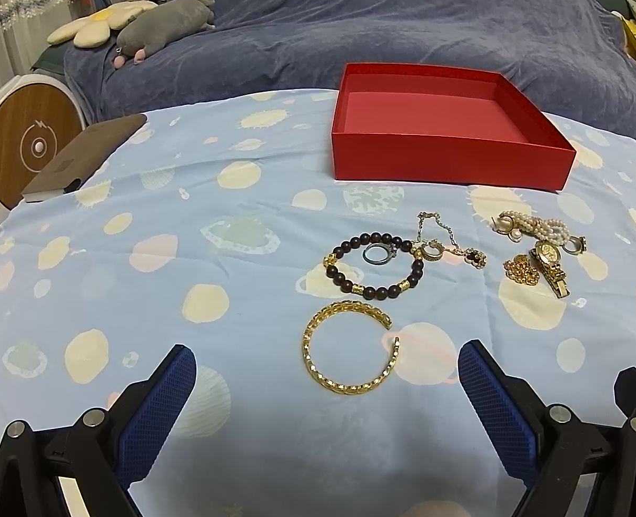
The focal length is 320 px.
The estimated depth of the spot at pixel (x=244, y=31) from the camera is 90.4 cm.
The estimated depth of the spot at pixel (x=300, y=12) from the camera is 97.3 cm.
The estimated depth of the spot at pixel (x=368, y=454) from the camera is 14.5 cm.
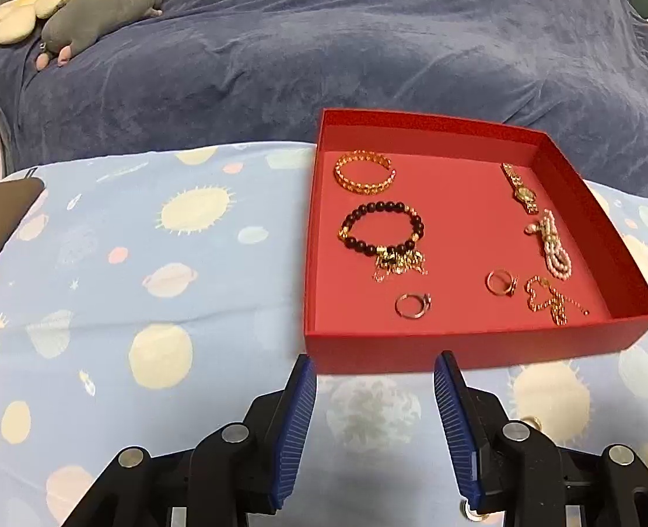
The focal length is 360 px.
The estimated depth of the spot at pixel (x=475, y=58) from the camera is 65.4 cm.
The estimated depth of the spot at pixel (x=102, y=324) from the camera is 22.1 cm.
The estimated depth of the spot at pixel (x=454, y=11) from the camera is 82.8 cm.
